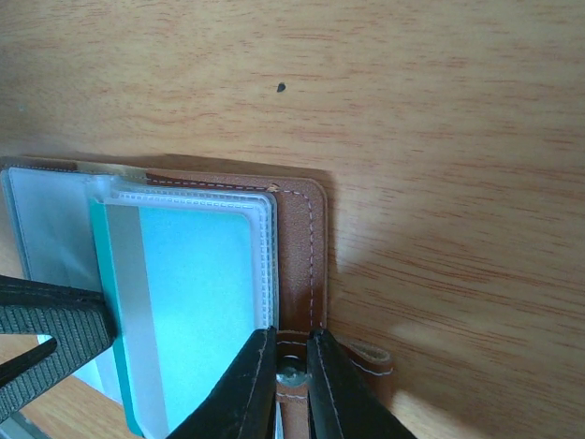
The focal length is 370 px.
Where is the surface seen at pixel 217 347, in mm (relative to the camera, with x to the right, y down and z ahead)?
(-22, 37, 107)

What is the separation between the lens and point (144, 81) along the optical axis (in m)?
0.110

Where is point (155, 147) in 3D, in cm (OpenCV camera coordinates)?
(-4.3, -2.3, 11.5)

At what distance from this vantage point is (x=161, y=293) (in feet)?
0.364

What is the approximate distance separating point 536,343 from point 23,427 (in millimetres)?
347

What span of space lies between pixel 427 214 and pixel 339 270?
2.6 cm

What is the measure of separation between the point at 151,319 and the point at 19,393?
4.0 centimetres

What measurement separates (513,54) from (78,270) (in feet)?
0.473

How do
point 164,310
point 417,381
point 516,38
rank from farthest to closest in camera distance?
point 164,310
point 417,381
point 516,38

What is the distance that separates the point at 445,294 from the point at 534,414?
0.030 metres

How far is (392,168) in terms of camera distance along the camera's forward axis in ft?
0.260

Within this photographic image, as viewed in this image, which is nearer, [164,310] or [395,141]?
[395,141]

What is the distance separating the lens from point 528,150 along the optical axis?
2.60 inches

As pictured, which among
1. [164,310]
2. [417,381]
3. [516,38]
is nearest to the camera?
[516,38]

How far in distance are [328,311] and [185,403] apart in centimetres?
6.2

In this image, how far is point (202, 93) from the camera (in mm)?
100

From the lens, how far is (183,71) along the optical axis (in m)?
0.102

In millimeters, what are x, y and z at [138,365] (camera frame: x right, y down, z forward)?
(-51, 49, 122)

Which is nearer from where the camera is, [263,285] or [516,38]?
[516,38]

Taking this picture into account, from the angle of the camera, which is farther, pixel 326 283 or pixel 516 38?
pixel 326 283

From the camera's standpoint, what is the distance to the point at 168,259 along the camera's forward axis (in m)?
0.106

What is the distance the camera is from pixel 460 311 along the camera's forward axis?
0.080m

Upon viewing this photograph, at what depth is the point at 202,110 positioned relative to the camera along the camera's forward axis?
10.2 centimetres
